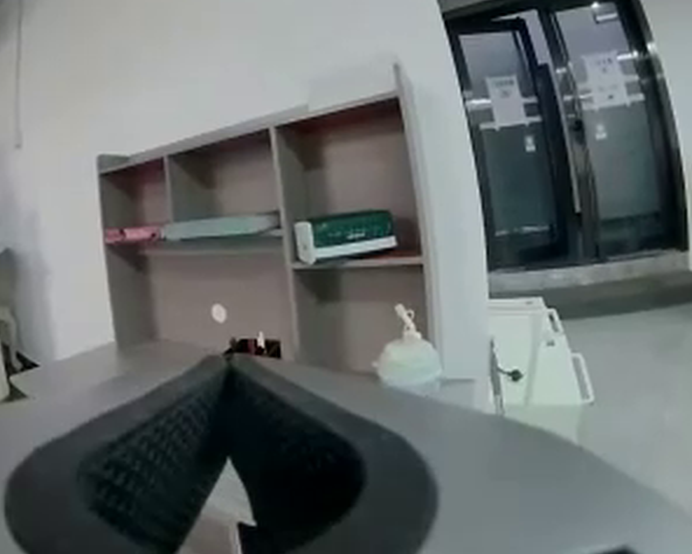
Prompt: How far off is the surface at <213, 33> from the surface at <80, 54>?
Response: About 73.1 cm.

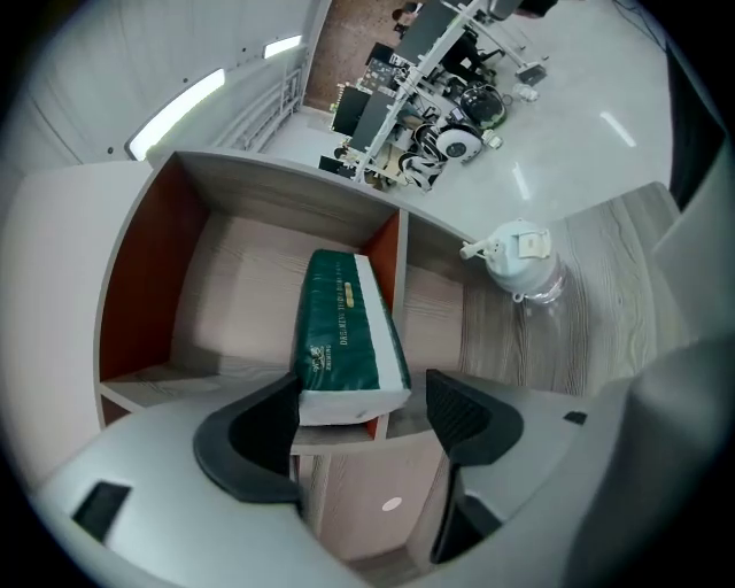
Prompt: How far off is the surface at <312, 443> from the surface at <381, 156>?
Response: About 282.6 cm.

